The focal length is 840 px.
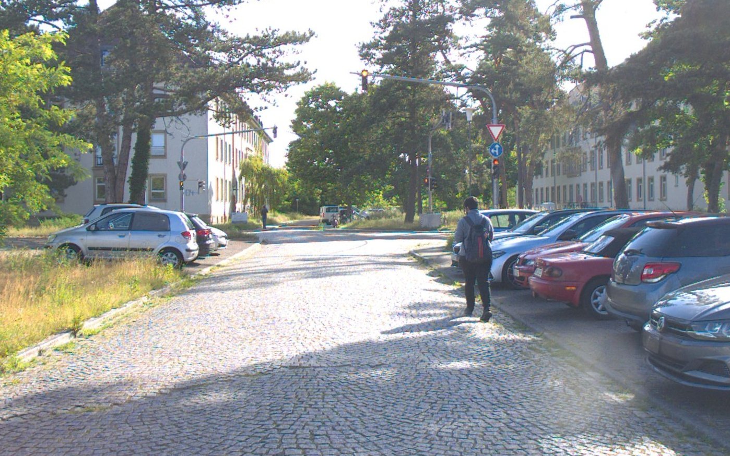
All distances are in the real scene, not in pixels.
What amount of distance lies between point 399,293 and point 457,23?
164 ft

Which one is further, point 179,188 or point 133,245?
point 179,188

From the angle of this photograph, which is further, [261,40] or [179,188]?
[179,188]

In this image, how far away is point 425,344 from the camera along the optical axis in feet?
31.8

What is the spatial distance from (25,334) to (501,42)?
52.9m

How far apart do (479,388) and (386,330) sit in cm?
356

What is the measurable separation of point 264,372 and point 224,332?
272cm

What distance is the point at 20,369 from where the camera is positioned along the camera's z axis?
8437 mm

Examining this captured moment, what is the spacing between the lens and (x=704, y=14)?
77.3 ft

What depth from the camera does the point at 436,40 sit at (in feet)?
221

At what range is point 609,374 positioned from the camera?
27.6 feet

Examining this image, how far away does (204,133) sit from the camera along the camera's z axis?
69.5m

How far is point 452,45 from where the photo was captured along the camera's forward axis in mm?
60701

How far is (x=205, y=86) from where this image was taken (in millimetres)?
39307

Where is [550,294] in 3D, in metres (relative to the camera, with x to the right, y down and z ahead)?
(2.71, 0.92, 12.38)

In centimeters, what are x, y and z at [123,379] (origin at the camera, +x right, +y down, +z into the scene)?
(-222, 132, 776)

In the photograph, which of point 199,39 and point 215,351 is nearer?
point 215,351

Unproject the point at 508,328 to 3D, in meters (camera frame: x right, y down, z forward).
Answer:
(1.93, 1.28, 11.39)

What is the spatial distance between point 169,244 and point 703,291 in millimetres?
15618

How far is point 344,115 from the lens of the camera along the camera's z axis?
78261 millimetres

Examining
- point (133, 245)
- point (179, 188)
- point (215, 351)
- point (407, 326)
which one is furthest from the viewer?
point (179, 188)

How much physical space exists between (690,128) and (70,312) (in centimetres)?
1661

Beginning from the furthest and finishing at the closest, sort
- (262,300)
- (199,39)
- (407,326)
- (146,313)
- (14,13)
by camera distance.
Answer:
(199,39) > (14,13) > (262,300) > (146,313) > (407,326)
